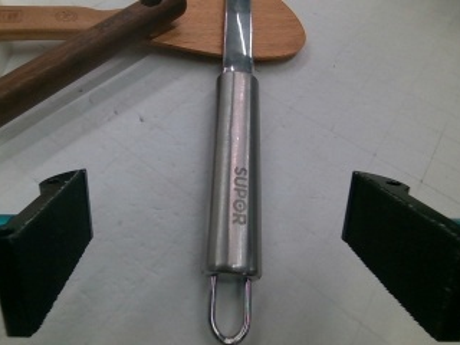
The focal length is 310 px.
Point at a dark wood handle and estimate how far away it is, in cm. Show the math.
Location: (69, 61)
Endpoints: (69, 39), (87, 71)
Span in pixels = sqrt((87 - 69)**2 + (71 - 39)**2) = 37 px
Actual span ~ 1.7 cm
Depth = focal length * actual span / span in pixels = 310 * 1.7 / 37 = 14.2 cm
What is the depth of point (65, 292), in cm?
11.2
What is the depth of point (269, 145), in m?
0.155
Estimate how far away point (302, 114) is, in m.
0.168
